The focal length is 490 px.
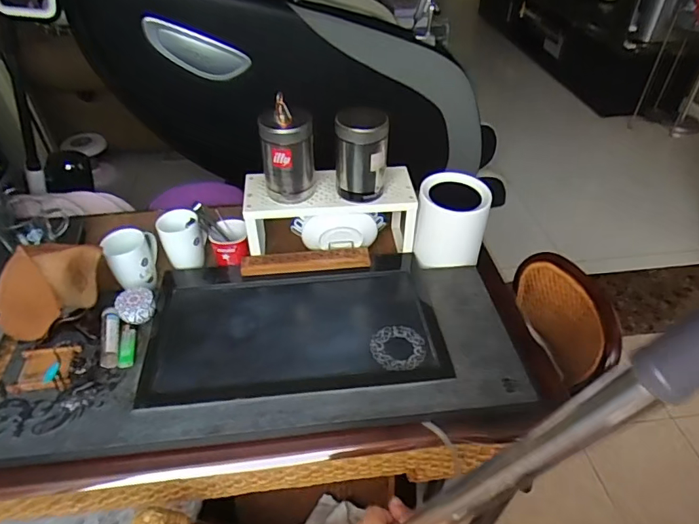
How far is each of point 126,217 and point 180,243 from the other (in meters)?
0.279

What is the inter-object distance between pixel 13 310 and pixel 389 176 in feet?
2.103

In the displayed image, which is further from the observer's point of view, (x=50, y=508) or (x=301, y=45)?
(x=301, y=45)

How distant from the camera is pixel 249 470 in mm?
707

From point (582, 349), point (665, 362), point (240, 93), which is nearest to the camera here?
point (665, 362)

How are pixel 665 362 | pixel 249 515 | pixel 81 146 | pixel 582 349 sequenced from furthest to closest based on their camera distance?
1. pixel 81 146
2. pixel 582 349
3. pixel 249 515
4. pixel 665 362

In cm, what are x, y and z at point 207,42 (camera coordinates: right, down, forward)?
(-34.5, -53.5, 119.3)

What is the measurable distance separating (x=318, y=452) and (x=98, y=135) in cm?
199.4

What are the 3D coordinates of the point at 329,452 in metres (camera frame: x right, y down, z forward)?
(-0.028, 0.277, 0.708)

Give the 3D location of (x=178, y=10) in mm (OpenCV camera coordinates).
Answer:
(-415, -609, 1186)

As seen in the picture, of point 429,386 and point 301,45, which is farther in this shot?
point 301,45

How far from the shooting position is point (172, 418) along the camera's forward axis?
697 millimetres

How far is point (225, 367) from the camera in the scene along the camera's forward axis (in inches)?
30.13

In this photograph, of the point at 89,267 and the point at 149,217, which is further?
the point at 149,217

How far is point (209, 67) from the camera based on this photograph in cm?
125.5

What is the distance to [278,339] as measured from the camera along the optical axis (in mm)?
802

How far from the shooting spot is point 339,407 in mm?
705

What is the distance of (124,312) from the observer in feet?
2.630

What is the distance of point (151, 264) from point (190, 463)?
1.198ft

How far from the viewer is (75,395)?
71.3cm

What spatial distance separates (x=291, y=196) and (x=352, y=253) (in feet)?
0.523

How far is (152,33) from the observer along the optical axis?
1156 millimetres

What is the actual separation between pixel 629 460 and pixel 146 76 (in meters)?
1.648
